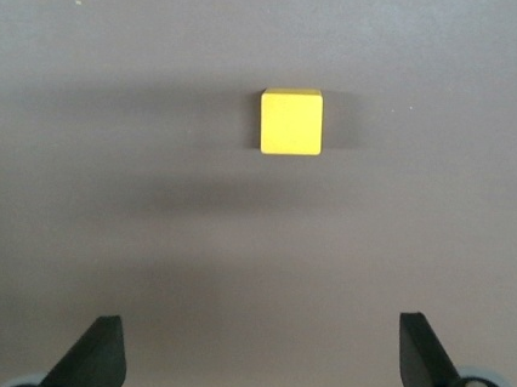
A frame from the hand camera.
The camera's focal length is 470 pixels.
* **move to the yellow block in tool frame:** 1.2 centimeters right; 6.5 centimeters up; 23.6 centimeters forward
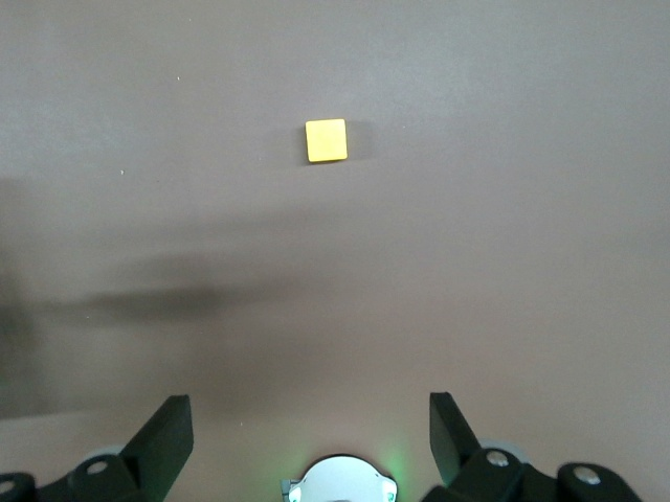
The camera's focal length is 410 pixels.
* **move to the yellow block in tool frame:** 0.1 centimeters right; 16.8 centimeters up; 38.1 centimeters forward
